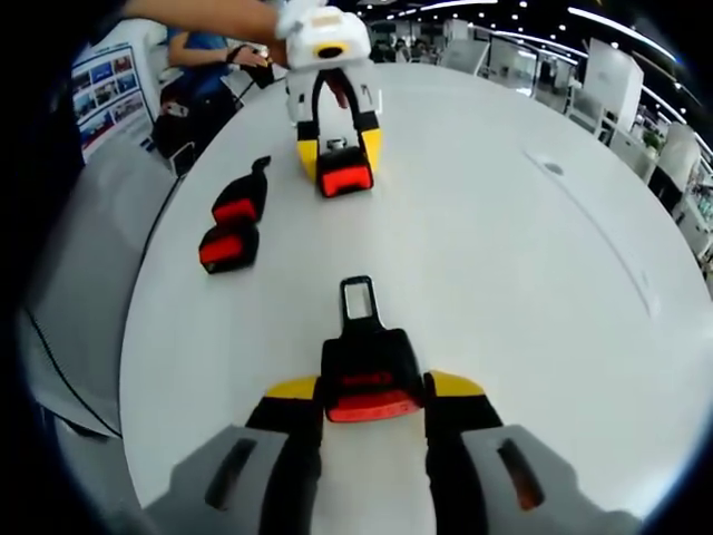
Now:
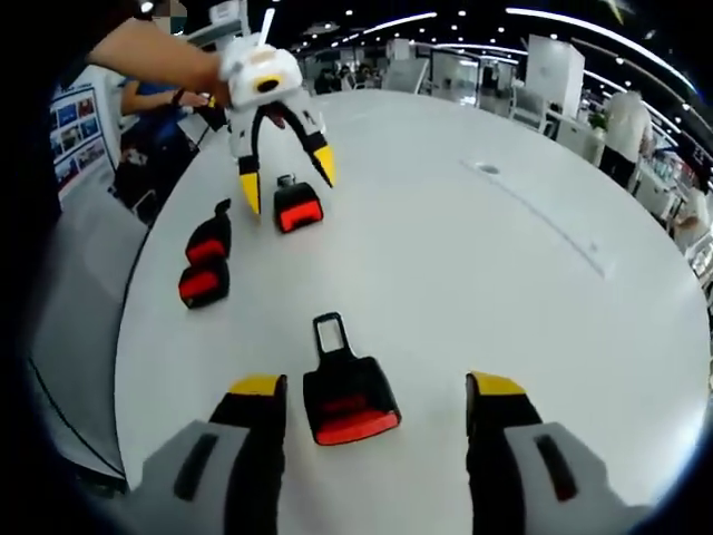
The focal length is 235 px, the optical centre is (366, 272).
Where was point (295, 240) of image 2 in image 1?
[337, 207]
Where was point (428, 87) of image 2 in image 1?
[485, 72]
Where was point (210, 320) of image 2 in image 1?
[232, 288]
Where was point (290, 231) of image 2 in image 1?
[332, 197]
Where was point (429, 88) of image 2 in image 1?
[486, 73]
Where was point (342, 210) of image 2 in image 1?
[389, 181]
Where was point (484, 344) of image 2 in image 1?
[527, 365]
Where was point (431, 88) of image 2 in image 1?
[488, 73]
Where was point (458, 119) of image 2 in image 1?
[518, 108]
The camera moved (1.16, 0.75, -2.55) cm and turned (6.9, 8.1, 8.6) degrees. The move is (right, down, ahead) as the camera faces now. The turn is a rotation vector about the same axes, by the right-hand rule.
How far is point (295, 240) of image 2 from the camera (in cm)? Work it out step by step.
In image 1: (337, 207)
Lens distortion: small
With the camera's turn undone = (337, 207) rotated by (-6.9, -8.1, -8.6) degrees = (296, 243)
Shift in y = 243 - 240 = 3 px, too small to triangulate
Depth ≈ 23.9 cm
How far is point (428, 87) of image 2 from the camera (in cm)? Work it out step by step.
In image 1: (485, 72)
Lens distortion: too large to triangulate
Depth ≈ 433.4 cm
